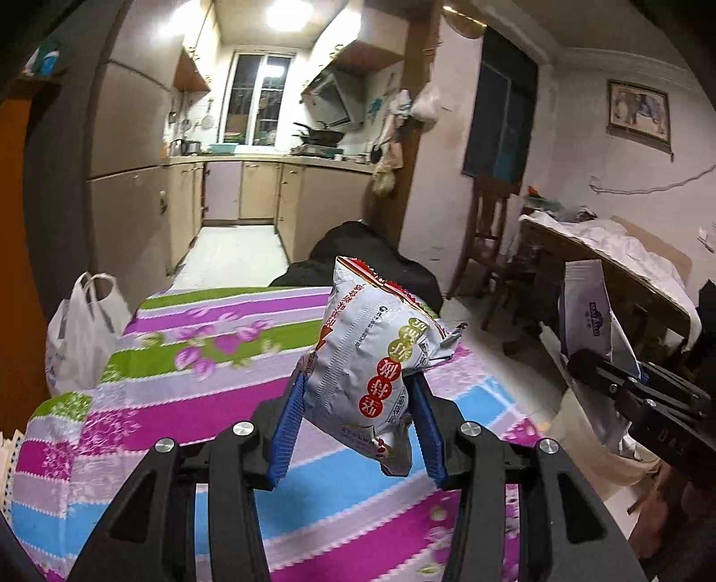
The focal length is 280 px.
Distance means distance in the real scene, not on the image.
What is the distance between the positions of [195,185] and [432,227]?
1.929 meters

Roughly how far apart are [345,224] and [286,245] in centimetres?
63.6

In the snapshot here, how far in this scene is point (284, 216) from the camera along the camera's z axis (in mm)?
2135

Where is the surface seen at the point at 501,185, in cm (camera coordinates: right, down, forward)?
(101.7, -84.1, 161.3)

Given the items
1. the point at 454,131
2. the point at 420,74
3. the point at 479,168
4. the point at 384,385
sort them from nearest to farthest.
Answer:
the point at 384,385, the point at 420,74, the point at 454,131, the point at 479,168

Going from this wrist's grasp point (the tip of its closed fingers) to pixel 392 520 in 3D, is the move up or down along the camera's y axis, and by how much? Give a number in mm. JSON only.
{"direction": "down", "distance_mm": 160}

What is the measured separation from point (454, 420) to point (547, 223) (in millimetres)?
1208

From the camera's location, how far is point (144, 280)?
2.849 ft

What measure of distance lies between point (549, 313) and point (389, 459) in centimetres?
166.9

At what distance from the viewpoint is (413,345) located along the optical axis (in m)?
0.106

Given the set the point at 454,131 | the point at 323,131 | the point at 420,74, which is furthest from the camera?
the point at 323,131

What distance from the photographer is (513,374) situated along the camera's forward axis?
4.040 ft

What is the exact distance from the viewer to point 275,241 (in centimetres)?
245.9

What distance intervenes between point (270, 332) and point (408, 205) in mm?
1310

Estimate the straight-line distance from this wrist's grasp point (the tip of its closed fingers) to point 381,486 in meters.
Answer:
0.170

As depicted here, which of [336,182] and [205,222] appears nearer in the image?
[336,182]

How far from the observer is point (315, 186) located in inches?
60.30

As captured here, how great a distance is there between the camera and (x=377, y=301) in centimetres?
11.8

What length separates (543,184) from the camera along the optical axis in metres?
1.772

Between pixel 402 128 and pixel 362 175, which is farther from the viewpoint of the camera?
pixel 362 175

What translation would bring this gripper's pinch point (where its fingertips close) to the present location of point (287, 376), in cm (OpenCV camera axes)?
(-8.8, 5.6, 20.6)

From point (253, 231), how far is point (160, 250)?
1.684 m

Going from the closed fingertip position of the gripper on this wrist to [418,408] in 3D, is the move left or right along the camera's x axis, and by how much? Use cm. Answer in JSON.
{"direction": "right", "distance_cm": 2.3}

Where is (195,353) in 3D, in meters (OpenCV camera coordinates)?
(-0.224, 0.067, 0.332)

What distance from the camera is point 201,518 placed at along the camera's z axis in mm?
155

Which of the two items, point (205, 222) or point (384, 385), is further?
point (205, 222)

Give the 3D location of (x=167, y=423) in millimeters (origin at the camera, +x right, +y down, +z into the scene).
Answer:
(-206, 129, 227)
